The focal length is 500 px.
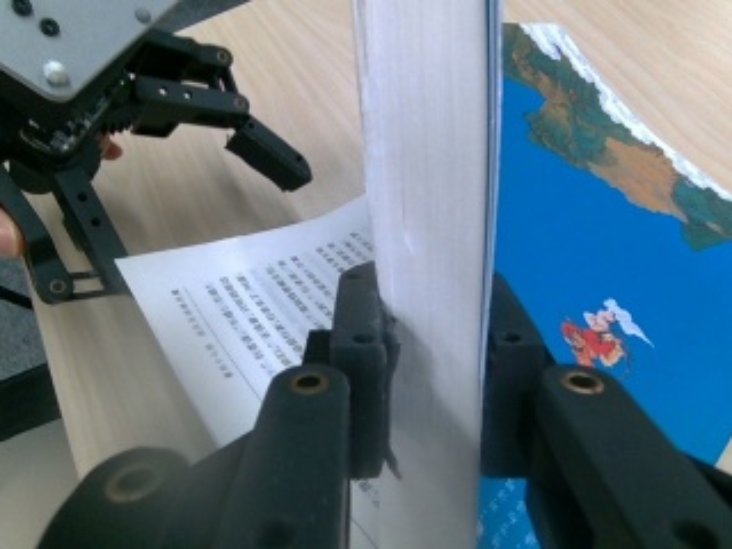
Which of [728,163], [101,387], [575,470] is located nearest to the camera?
[575,470]

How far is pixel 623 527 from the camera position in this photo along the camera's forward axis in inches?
1.87

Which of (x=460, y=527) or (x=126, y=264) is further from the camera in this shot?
(x=126, y=264)

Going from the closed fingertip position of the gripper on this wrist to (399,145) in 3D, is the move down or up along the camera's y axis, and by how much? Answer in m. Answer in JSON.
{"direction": "up", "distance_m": 0.027}

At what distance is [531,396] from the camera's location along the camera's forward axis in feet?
0.255

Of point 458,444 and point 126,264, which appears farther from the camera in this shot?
point 126,264

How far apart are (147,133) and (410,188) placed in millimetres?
217

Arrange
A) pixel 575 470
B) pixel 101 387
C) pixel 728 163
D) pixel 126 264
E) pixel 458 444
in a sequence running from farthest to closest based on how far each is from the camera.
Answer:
pixel 728 163
pixel 101 387
pixel 126 264
pixel 458 444
pixel 575 470

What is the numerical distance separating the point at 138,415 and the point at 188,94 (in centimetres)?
15.0

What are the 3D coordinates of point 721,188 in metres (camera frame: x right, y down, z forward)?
(0.192, -0.046, 0.263)

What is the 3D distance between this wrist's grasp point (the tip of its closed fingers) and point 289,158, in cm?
15.0

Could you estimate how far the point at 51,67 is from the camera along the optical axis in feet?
0.435

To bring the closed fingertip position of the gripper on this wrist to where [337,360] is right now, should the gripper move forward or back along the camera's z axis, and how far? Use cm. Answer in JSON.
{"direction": "back", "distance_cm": 3.5}

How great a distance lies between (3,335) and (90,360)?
1011 millimetres

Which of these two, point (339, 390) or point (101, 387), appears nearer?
point (339, 390)

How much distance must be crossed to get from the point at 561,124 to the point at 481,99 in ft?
0.814

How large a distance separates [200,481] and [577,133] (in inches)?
11.30

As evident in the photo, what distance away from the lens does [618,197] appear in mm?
265

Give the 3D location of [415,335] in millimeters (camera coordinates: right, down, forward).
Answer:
(8, 10, 84)

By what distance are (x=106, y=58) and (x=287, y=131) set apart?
0.554 ft

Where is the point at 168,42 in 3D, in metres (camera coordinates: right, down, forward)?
(-0.087, -0.102, 0.219)

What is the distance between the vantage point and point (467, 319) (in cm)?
7.9

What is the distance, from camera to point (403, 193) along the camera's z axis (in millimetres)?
80

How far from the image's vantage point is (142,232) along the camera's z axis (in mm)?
283

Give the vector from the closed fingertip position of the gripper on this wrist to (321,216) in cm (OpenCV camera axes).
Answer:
(-3.5, -3.9, 16.6)

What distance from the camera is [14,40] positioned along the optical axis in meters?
0.129

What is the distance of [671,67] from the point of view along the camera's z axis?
0.303 m
